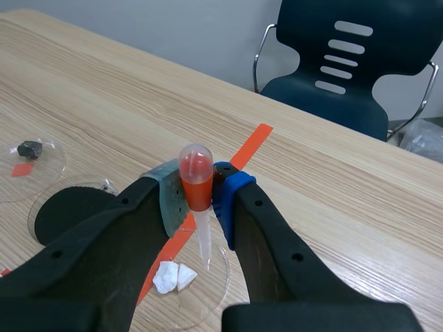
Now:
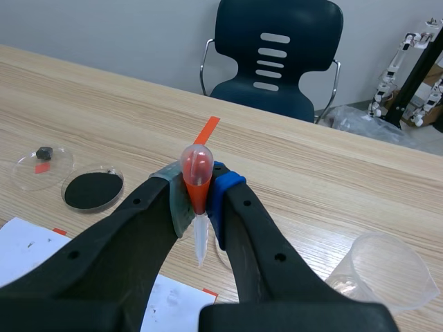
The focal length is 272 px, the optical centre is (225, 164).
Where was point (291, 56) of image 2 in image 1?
[369, 53]
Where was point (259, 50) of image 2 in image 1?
[330, 42]
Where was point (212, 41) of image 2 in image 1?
[274, 26]
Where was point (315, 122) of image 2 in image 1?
[387, 139]
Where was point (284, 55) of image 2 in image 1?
[361, 51]
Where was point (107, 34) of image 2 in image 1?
[156, 10]
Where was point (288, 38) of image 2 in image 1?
[370, 30]
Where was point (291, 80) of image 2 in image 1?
[364, 83]
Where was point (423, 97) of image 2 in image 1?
out of view
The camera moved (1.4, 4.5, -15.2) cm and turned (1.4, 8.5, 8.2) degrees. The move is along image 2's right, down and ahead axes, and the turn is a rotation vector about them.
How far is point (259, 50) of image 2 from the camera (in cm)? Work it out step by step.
Same point in image 1: (330, 42)
Lens distortion: small
Without the rotation = (330, 42) rotated by (-1.4, -8.5, -8.2) degrees = (268, 44)
Shift in x = 268 - 259 = 9 px, too small to triangulate
Estimated depth ≈ 103.4 cm
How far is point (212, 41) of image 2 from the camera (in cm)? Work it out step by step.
Same point in image 1: (274, 26)
Lens distortion: small
Without the rotation = (274, 26) rotated by (-1.4, -8.5, -8.2) degrees = (214, 33)
Shift in y = 33 - 41 = -8 px, too small to triangulate
Estimated depth ≈ 100.2 cm
